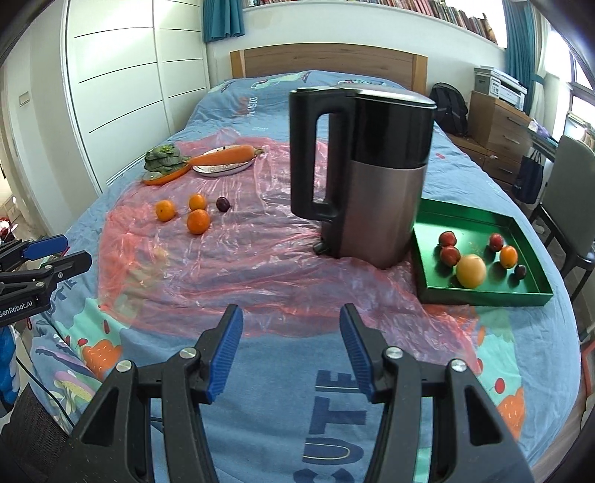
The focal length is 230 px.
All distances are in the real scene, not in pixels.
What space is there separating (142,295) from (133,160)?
3.892 ft

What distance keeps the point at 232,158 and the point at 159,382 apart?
587 millimetres

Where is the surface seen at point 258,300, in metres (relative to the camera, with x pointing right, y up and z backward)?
(-0.040, -0.064, -0.280)

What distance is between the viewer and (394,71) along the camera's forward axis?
117.3cm

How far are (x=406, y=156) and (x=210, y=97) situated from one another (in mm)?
1410

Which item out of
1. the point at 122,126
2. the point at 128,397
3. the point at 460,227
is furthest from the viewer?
the point at 122,126

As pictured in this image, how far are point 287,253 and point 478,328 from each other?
29.5 cm

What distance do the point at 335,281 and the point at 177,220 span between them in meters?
0.328

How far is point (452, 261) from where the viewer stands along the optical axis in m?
0.279

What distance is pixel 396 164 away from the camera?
0.680 ft

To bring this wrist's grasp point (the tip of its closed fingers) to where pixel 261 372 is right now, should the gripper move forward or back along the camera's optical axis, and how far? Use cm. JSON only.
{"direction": "forward", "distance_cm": 8.4}

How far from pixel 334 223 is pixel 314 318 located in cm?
12.2

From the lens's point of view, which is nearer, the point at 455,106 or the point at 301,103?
the point at 301,103

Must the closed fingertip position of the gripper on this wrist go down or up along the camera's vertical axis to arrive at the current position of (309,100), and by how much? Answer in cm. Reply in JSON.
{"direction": "up", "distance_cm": 16.6}

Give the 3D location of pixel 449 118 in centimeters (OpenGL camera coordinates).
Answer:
(115.3, 95.1, -114.9)

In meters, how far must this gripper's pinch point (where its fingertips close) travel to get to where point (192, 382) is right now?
0.075

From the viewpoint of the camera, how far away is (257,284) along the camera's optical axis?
0.297m

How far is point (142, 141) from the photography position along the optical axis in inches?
41.91

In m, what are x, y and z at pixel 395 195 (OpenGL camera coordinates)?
(0.119, 0.061, -0.235)

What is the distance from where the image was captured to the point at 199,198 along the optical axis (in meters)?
0.430

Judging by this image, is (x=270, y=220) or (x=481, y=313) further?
(x=270, y=220)

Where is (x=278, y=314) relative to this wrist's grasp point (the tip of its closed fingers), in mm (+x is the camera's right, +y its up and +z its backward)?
(-15, -41, -135)

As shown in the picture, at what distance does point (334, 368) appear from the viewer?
0.693ft

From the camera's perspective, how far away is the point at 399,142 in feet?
0.628

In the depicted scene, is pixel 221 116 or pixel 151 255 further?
pixel 221 116

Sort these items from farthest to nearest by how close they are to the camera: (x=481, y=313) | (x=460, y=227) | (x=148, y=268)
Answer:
(x=460, y=227) > (x=148, y=268) > (x=481, y=313)

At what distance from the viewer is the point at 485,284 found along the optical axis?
257 mm
